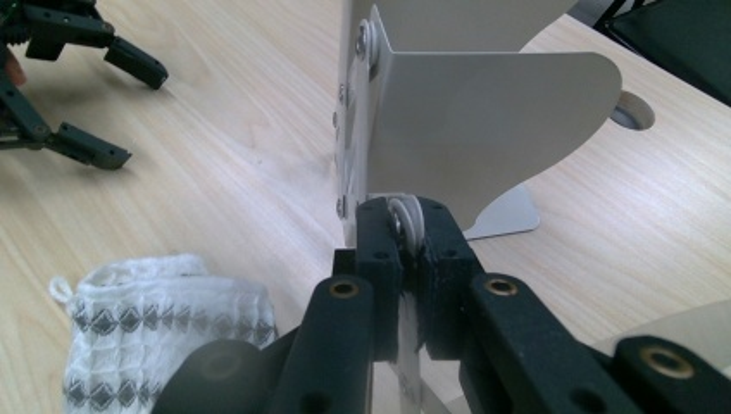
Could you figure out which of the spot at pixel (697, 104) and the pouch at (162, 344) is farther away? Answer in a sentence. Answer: Between the pouch at (162, 344) and the spot at pixel (697, 104), the one that lies farther from the camera is the spot at pixel (697, 104).
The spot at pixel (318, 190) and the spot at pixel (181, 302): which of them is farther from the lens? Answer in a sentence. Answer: When the spot at pixel (318, 190) and the spot at pixel (181, 302) are compared by camera distance, the farther is the spot at pixel (318, 190).
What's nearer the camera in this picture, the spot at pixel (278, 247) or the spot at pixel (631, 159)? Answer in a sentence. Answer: In this photo, of the spot at pixel (278, 247) and the spot at pixel (631, 159), the one closer to the camera is the spot at pixel (278, 247).
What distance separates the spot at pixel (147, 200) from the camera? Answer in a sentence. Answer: From the look of it, the spot at pixel (147, 200) is 24.9 centimeters from the camera.
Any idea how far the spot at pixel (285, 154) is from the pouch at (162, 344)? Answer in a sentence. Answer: The distance separating the spot at pixel (285, 154) and the pouch at (162, 344) is roughly 14.8 centimeters.
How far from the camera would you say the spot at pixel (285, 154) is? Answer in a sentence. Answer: The spot at pixel (285, 154) is at a depth of 27.7 centimeters.
